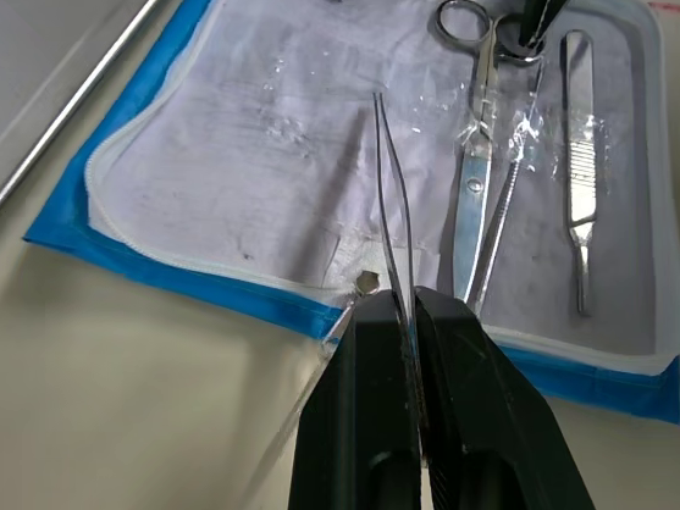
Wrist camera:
Out of the spot at [294, 0] and the spot at [64, 322], which one is the farther away? the spot at [294, 0]
Camera-wise, the spot at [211, 65] or the spot at [263, 404], which is closer? the spot at [263, 404]
Along the viewing direction, how far away is the spot at [661, 168] in inches? about 5.9 inches
